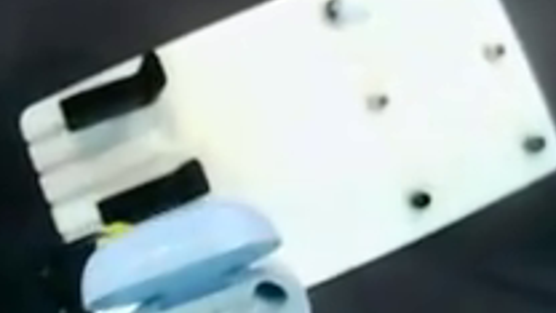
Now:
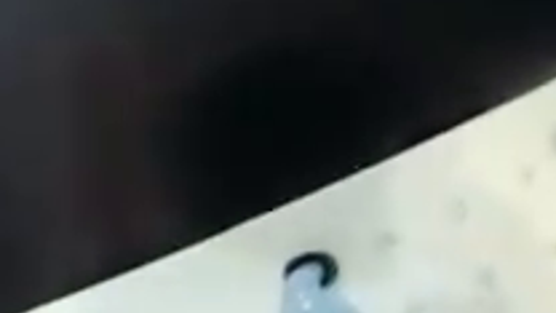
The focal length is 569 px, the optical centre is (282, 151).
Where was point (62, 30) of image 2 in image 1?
out of view
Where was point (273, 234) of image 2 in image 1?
out of view
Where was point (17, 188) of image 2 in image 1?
out of view
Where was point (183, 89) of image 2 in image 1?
out of view
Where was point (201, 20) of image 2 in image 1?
out of view
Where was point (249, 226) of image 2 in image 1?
out of view
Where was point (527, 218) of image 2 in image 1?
out of view
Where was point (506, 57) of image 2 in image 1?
out of view
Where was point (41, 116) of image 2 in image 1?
out of view
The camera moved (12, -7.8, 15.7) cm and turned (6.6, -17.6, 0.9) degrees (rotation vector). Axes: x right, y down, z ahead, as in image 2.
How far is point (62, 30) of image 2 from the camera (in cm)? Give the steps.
In image 1: out of view, so can't triangulate
Depth by eye ≈ 19.5 cm
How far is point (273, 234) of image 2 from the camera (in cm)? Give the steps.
In image 1: out of view, so can't triangulate
Depth by eye ≈ 15.3 cm
